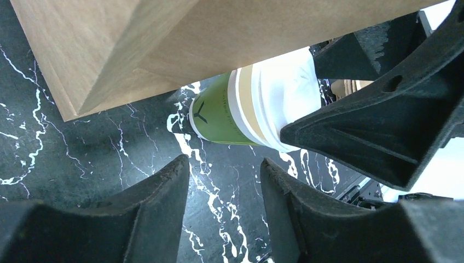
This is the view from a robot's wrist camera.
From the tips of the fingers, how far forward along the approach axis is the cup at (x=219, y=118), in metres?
0.065 m.
